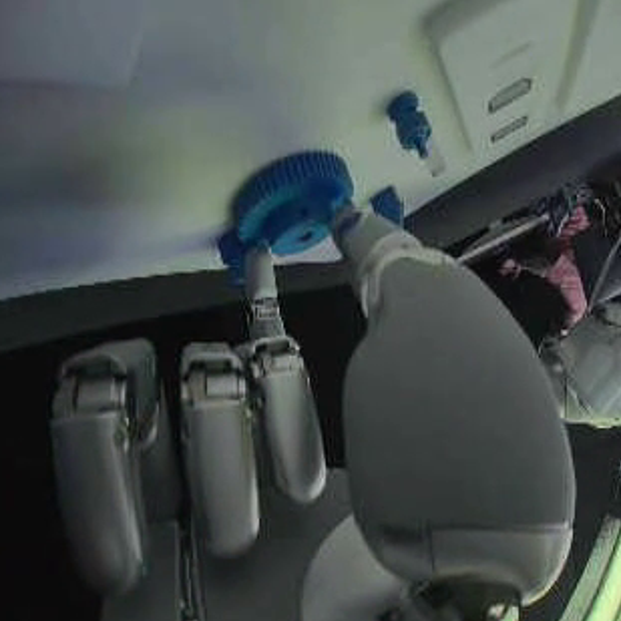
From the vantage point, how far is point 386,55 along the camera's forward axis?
70mm

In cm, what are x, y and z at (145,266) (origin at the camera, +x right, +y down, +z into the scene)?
(-9.3, -2.0, 13.8)

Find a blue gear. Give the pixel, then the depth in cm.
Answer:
[288, 197], 11.2 cm

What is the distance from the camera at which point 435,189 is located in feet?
0.66

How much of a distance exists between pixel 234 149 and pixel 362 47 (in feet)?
0.17

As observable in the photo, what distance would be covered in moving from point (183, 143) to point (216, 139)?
0.035ft

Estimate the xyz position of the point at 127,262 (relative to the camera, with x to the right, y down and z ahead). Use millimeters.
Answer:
(-96, -20, 124)

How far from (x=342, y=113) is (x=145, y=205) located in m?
0.08

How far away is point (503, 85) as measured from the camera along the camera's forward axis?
8.2cm

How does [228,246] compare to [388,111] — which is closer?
[388,111]

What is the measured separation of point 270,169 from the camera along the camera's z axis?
105 millimetres

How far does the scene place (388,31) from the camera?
0.06 metres

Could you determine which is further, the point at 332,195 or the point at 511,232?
the point at 511,232

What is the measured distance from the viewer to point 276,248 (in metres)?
0.13

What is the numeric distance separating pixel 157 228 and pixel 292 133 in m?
0.07

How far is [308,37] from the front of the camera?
0.191 ft

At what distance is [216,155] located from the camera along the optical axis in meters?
0.09

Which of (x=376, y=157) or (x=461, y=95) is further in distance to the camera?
(x=376, y=157)
